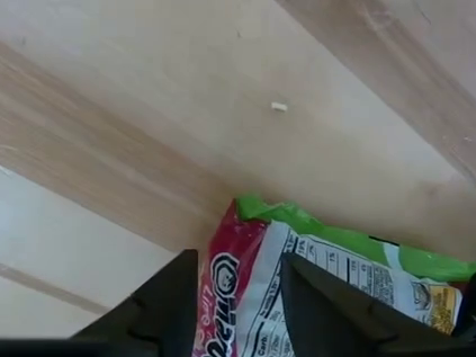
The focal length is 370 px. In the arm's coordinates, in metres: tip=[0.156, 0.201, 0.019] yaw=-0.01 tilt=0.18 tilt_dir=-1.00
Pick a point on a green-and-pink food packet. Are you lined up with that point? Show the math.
Green-and-pink food packet: at (270, 322)
Spot straight below the gripper: (241, 260)
Offset right in the image ≈ 0.009 m
Offset up in the image ≈ -0.021 m
Image right, in the arm's axes = (cos(yaw), sin(yaw)) = (cos(-0.01), sin(-0.01)) = (1.000, -0.010)
Image up, in the arm's axes = (-sin(yaw), cos(yaw)) = (0.010, 1.000)
Move = offset right × image right + offset up × image up = 0.009 × (1.000, -0.010) + (-0.021) × (0.010, 1.000) = (0.009, -0.021) m
New position = tip + move = (0.156, 0.201) + (0.009, -0.021) = (0.165, 0.180) m
Length of the move = √(0.009² + (-0.021)²) = 0.023 m
Lined up (within 0.02 m)? 0.023 ≥ 0.02, so no
